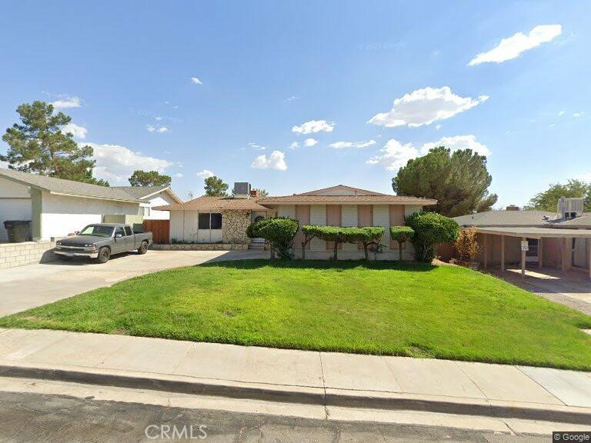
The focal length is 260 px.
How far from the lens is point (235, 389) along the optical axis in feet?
10.9

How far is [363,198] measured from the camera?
12.8 m

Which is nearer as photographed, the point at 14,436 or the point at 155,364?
the point at 14,436

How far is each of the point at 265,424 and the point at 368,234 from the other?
938cm

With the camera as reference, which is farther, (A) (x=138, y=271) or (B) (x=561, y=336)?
(A) (x=138, y=271)

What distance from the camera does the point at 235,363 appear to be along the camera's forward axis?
383 cm

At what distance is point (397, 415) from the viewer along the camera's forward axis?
3096 millimetres

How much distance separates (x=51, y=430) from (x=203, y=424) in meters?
1.48

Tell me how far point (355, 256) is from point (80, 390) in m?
10.9

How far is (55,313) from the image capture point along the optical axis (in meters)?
5.36

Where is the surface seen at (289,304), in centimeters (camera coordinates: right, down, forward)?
(-14, 194, 619)

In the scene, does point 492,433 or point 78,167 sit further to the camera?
point 78,167

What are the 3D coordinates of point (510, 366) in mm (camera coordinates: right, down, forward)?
(3257, 2197, 4000)

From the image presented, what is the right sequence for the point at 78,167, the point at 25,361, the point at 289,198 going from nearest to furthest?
the point at 25,361 → the point at 289,198 → the point at 78,167

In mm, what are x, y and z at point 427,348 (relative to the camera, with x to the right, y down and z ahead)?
(2196, 2106, 4395)

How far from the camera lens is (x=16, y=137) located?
25031 millimetres

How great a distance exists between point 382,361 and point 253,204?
1485 cm

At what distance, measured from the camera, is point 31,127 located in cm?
2558

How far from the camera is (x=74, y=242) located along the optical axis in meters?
11.1

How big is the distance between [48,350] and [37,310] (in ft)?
7.31

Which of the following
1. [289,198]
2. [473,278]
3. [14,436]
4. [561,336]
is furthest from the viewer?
[289,198]

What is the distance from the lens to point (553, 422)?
3.09 m

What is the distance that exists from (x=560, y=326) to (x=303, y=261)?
8266mm
